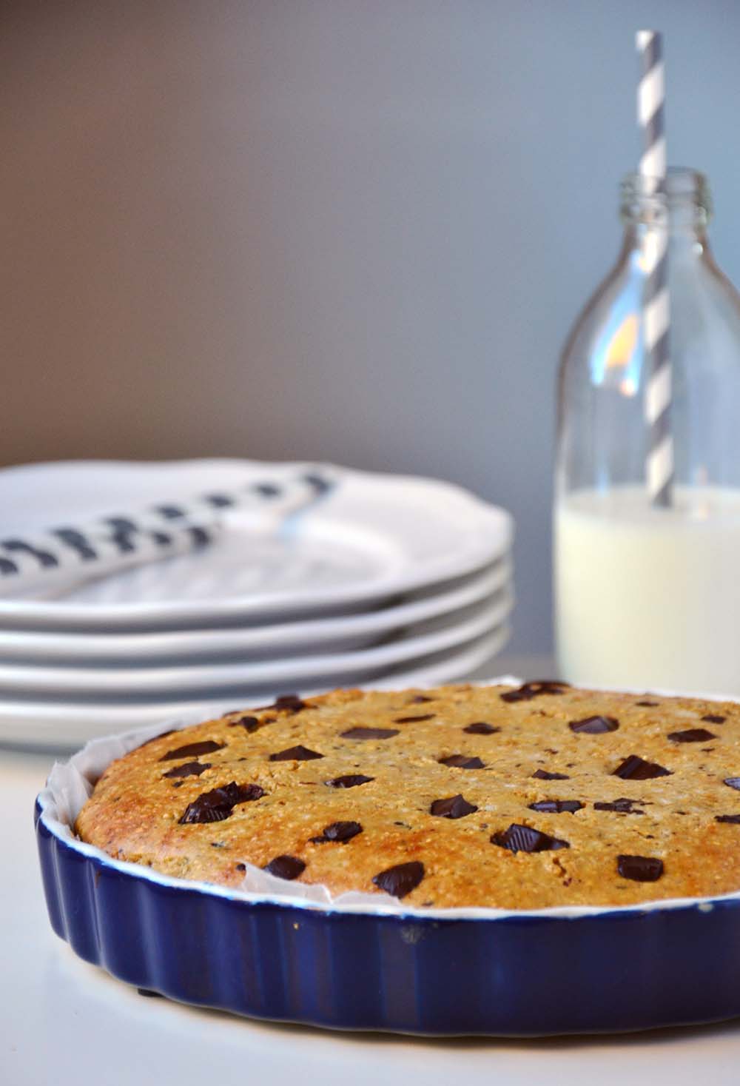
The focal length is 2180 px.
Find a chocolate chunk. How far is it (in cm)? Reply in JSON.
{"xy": [219, 802], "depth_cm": 50.6}
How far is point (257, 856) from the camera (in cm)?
48.4
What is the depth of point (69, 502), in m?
0.845
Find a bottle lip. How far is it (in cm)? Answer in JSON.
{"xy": [665, 195], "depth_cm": 67.4}
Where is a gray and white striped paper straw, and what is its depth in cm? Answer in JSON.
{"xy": [656, 275], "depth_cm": 67.5}
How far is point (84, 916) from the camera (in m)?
0.500
